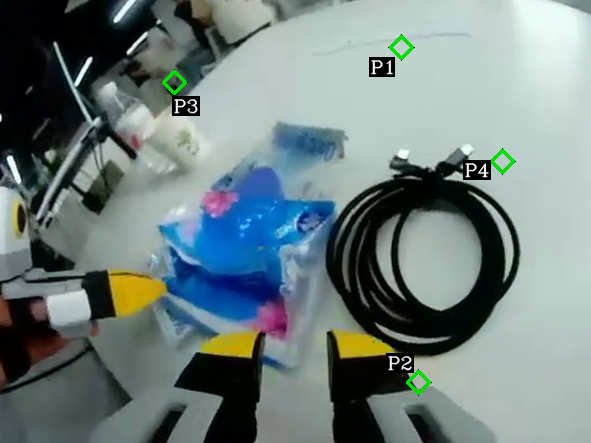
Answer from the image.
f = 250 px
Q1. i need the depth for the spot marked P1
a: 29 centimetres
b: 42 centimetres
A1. a

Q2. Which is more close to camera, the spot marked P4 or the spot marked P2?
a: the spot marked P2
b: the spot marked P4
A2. a

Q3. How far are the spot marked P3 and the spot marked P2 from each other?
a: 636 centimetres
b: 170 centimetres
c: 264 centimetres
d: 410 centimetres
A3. d

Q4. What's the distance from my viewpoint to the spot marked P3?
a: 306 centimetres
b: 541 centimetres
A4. a

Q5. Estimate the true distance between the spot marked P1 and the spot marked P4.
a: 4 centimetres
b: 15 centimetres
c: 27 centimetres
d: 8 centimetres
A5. c

